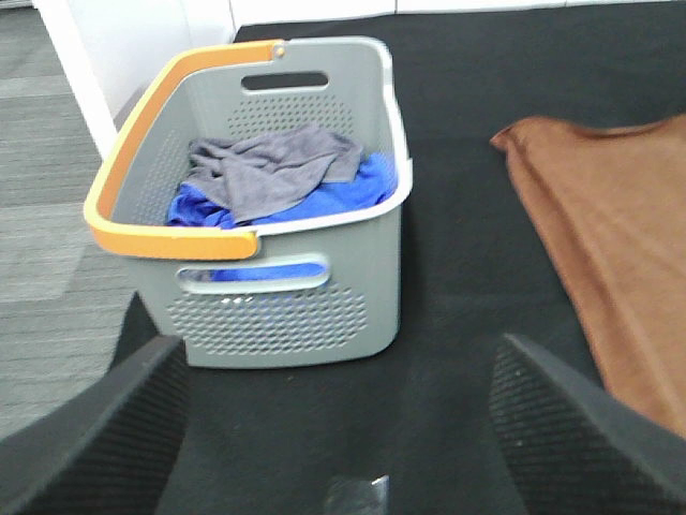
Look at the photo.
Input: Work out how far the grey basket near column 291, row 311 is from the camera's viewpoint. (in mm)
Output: 452mm
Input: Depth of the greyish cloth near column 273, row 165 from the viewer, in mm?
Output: 699mm
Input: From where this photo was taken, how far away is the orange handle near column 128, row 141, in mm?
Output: 503mm
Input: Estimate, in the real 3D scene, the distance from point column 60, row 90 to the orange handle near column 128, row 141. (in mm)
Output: 2590mm
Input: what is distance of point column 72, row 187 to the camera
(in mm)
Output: 2070mm
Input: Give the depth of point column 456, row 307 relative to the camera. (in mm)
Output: 556mm
